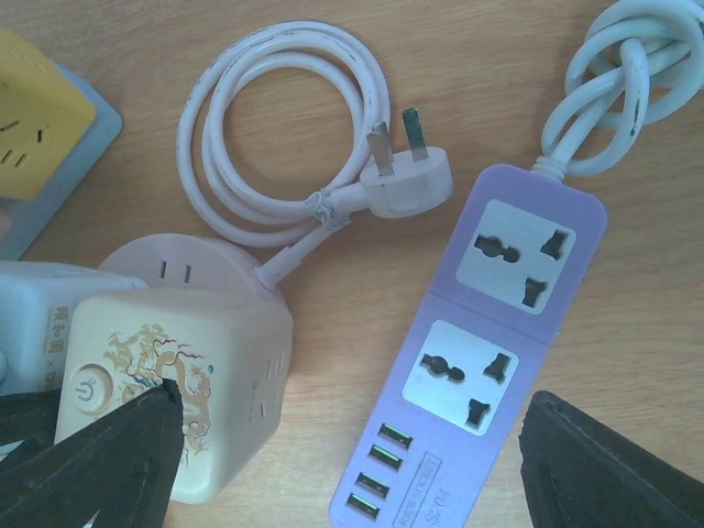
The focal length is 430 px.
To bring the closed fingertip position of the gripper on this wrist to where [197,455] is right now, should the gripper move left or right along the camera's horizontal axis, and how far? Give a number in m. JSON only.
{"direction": "left", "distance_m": 0.044}

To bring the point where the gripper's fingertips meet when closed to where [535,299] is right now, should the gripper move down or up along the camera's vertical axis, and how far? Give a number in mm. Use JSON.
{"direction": "up", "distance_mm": 20}

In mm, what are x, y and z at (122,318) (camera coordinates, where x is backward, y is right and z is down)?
(-128, -68, 17)

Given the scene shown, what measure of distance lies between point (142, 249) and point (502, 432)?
0.167 meters

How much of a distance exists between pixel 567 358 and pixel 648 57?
0.119 meters

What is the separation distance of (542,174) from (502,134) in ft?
0.106

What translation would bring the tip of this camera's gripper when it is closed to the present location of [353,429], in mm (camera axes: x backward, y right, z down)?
(-104, 2, 44)

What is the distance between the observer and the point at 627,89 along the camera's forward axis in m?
0.155

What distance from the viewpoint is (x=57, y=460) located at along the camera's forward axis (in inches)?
2.41

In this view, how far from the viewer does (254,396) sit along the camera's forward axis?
0.143 m

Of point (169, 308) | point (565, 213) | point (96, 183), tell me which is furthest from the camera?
point (96, 183)

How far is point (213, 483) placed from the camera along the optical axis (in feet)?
0.410

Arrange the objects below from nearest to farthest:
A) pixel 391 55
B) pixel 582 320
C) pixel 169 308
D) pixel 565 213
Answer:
pixel 169 308 < pixel 565 213 < pixel 582 320 < pixel 391 55

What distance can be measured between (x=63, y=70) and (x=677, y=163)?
0.286 meters

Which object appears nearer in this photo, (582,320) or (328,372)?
(582,320)

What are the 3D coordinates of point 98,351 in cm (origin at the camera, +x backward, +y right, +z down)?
(-12.9, -7.6, 2.7)

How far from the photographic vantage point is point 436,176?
0.165 m

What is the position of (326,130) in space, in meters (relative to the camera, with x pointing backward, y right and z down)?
(-0.208, -0.011, -0.063)

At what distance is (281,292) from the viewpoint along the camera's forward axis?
20.8 cm

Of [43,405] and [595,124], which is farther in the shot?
[595,124]

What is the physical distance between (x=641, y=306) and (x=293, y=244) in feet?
0.497

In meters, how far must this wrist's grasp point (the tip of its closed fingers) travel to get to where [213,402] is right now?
0.045

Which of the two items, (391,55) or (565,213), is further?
(391,55)

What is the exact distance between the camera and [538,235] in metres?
0.157

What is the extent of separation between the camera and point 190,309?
4.91 inches

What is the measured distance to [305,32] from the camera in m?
0.204

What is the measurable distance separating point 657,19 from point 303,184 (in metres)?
0.152
